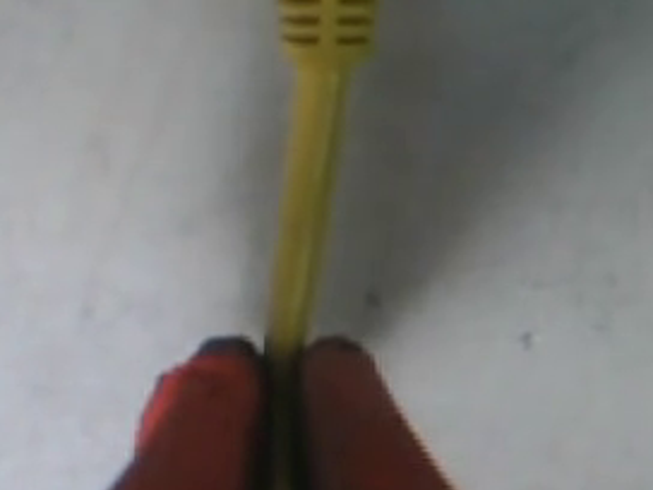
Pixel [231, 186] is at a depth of 5.2 in.
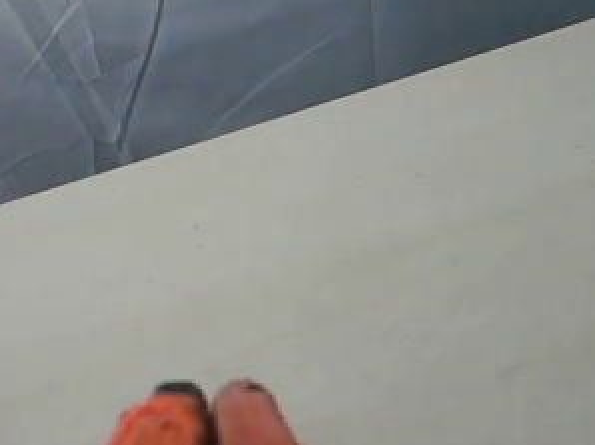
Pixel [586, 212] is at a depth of 25.5 in.
